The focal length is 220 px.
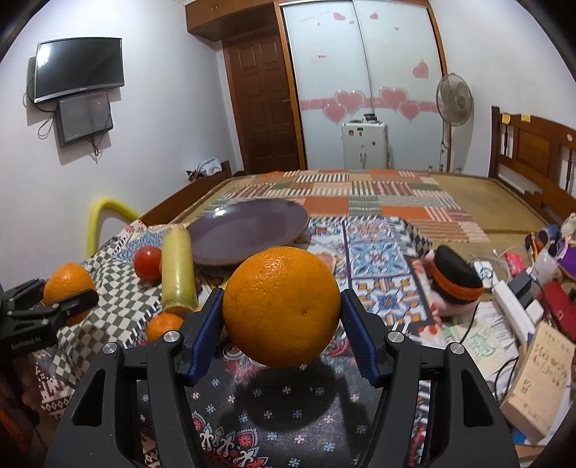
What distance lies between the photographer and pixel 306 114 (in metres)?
1.879

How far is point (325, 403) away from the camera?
11.4 cm

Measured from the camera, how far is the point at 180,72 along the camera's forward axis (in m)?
1.598

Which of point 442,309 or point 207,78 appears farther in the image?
point 207,78

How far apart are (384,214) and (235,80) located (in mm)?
2683

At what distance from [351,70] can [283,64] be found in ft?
3.228

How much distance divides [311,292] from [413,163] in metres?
2.250

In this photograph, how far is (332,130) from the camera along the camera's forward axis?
6.208ft

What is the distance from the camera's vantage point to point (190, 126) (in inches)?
74.86

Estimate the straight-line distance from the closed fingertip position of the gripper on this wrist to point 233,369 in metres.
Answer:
0.073

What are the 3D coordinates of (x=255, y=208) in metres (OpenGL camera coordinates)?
(-0.043, 0.052, -0.378)

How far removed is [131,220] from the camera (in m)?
1.302

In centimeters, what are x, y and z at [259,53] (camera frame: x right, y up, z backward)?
(-26.9, 229.9, -203.9)

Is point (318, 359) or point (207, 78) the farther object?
point (207, 78)

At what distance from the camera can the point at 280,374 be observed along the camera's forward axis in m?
0.140

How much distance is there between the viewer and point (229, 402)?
12.0cm

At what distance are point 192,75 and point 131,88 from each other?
928mm

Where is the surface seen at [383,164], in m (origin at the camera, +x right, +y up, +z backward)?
(0.813, 0.589, -1.562)

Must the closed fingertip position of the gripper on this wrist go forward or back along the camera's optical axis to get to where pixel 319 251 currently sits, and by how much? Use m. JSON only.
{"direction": "forward", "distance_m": 0.141}

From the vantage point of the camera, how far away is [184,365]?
6.0 cm

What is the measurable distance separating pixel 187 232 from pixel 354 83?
6.890 ft

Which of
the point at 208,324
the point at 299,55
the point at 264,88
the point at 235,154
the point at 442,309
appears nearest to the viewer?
the point at 208,324

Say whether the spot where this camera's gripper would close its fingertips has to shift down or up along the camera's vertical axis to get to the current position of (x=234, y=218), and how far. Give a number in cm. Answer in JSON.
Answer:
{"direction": "up", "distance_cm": 7.1}

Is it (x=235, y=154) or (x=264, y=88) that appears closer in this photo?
(x=264, y=88)

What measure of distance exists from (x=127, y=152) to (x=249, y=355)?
1.695 metres

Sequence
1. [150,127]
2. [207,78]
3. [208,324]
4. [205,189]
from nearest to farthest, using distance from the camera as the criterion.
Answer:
[208,324] < [205,189] < [150,127] < [207,78]

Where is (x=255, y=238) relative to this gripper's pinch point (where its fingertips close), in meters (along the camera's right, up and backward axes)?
(-0.037, 0.037, -0.175)
